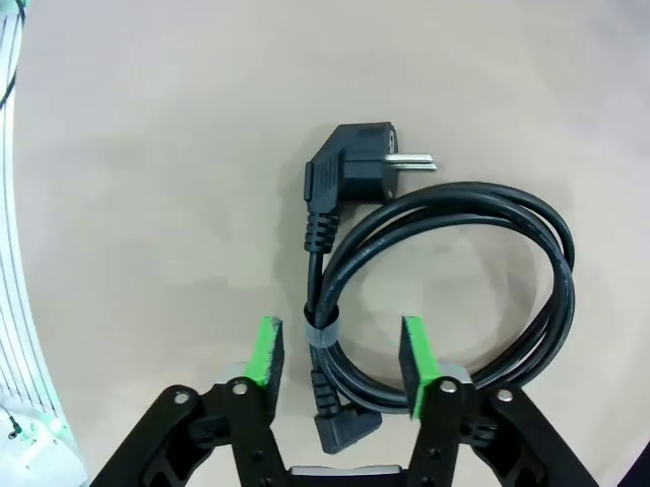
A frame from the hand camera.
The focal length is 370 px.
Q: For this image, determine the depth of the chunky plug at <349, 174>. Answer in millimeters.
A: 150mm
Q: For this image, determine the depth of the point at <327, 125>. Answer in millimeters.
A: 172mm
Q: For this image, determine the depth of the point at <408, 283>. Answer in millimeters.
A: 196mm
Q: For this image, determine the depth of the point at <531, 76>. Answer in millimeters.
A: 158mm
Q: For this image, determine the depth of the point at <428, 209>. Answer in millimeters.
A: 154mm
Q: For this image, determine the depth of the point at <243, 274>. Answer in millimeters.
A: 197mm
